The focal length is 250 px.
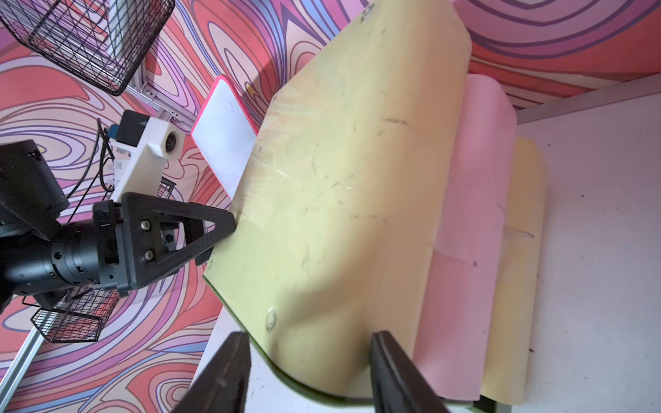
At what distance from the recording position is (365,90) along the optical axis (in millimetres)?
128

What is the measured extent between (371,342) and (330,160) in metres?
0.081

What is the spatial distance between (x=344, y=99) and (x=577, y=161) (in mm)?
252

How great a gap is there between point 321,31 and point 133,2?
0.216 meters

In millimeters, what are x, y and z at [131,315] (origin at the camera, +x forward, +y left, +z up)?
(634, 540, -275)

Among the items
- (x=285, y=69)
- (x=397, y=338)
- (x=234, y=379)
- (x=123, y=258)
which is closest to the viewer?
(x=234, y=379)

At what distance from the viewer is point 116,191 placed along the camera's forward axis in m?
0.214

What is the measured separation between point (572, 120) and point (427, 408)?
0.331 metres

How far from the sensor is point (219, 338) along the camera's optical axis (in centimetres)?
64.6

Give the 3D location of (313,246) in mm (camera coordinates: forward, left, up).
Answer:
(114, 8, -17)

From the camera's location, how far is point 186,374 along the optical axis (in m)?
0.714

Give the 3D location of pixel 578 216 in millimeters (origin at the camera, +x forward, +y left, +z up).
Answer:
(232, -219, -8)

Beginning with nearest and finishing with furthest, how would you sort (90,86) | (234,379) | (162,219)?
(234,379) < (162,219) < (90,86)

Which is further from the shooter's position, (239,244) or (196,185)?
(196,185)

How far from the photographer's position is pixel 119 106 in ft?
1.989

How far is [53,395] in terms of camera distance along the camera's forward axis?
21.32 inches

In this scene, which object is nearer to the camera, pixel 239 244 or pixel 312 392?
pixel 312 392

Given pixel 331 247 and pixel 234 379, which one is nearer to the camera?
pixel 234 379

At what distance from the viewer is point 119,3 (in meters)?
0.201

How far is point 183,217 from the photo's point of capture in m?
0.244

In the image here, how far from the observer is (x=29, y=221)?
0.589ft

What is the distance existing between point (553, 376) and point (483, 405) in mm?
56

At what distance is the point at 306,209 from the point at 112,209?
0.171 meters
